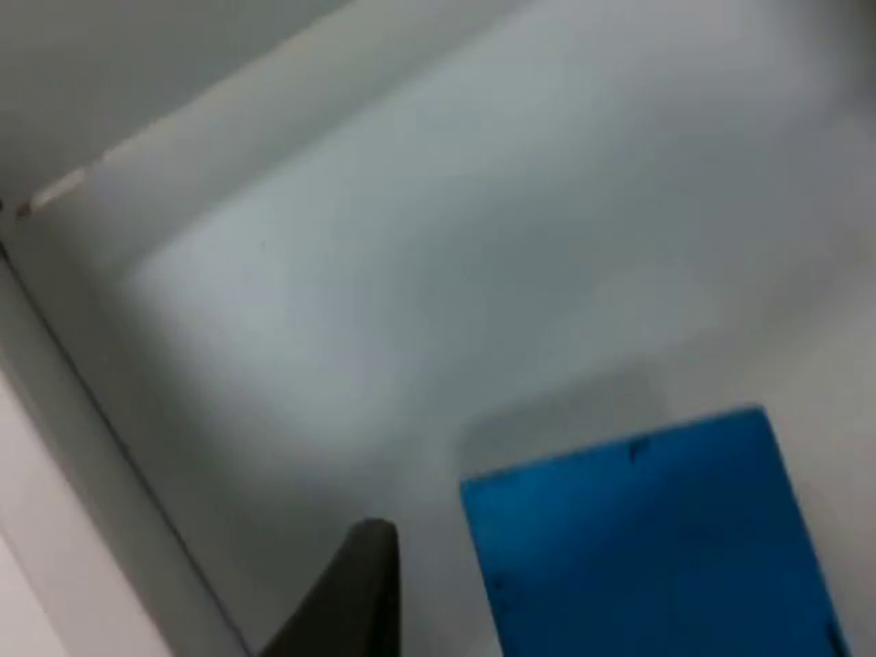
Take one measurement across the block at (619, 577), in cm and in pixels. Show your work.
Real span ≈ 5.2 cm
Endpoints: (491, 610), (807, 529)
Apparent span = √((807 − 491)² + (610 − 529)²) = 326 px
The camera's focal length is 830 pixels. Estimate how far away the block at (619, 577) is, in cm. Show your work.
Distance from the camera = focal length × real span / apparent span = 830 × 5.2 / 326 = 13.2 cm
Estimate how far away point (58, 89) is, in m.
0.174
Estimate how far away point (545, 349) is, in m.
0.188
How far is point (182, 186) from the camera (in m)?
0.199
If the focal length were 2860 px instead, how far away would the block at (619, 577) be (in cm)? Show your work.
Distance from the camera = focal length × real span / apparent span = 2860 × 5.2 / 326 = 45.6 cm
